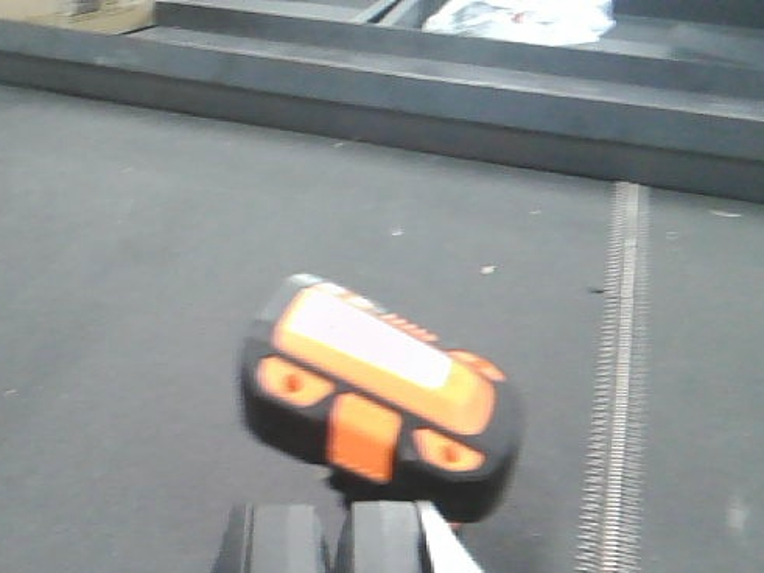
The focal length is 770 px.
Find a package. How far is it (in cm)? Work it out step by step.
Position in the image: (528, 22)
Edge pixels: (425, 23), (613, 23)
Size in the image = 613 - 425 = 188 px
Real size: about 36.7 cm
Depth = focal length * real size / size in the image = 770 * 36.7 / 188 = 150.3 cm
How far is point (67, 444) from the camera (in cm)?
48.0
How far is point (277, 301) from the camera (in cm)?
28.6
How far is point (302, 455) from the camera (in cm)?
27.4
